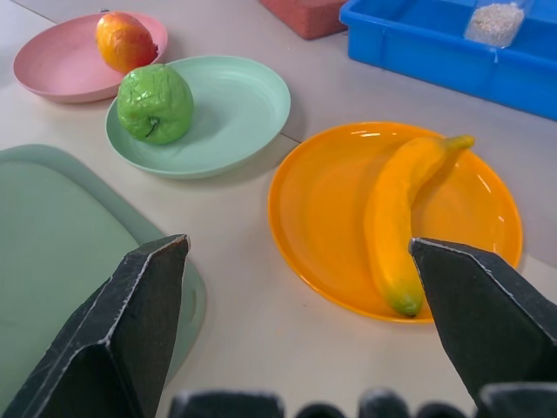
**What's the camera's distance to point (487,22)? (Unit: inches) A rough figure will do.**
16 in

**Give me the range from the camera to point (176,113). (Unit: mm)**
324 mm

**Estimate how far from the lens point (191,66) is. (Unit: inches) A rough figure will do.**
16 in

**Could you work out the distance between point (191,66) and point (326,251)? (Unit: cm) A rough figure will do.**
29 cm

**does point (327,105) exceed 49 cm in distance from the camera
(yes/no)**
no

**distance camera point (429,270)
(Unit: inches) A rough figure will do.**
4 in

